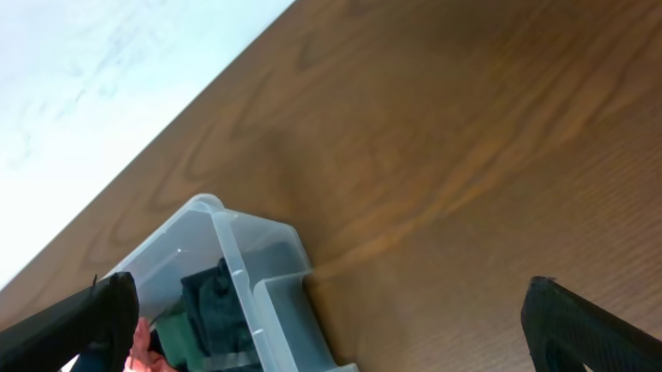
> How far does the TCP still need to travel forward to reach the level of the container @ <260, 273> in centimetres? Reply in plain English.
Around 21.4 cm to go.
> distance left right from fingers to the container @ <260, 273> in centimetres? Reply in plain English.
It's 6.5 cm left.
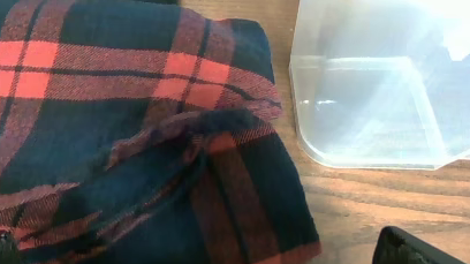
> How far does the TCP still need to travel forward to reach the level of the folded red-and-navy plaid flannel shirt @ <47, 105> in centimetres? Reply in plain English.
Around 8.0 cm to go.
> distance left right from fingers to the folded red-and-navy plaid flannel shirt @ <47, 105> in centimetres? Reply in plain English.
It's 6.2 cm left.
